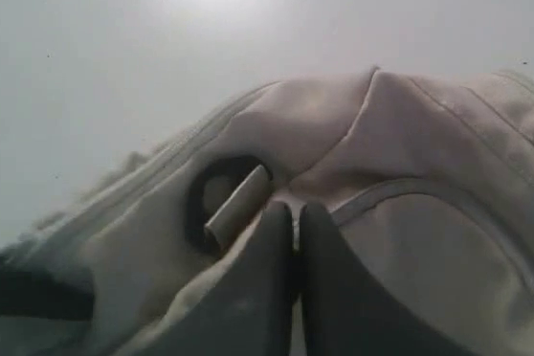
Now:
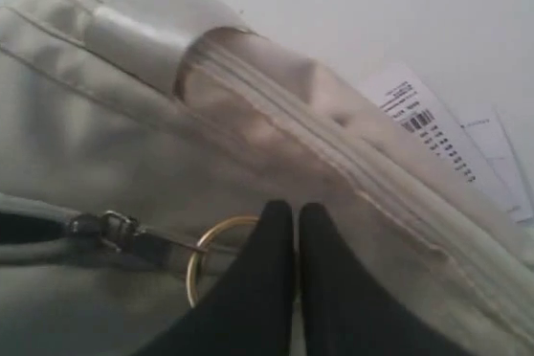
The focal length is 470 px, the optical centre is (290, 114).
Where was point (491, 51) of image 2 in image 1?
out of view
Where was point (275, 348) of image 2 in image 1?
on the gripper
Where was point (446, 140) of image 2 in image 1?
out of view
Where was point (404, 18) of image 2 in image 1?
out of view
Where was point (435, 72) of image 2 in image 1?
out of view
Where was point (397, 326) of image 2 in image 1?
on the gripper
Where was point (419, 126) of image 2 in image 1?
out of view
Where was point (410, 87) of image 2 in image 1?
out of view
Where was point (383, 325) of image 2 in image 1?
on the gripper
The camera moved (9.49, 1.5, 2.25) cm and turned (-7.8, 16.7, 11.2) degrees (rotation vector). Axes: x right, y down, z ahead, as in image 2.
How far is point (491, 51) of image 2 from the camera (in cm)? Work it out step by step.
Match in image 1: out of view, so can't triangulate
Depth ~ 28.8 cm
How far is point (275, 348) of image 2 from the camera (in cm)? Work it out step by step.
Match in image 1: it moves with the camera, so can't triangulate
Depth ~ 6.4 cm
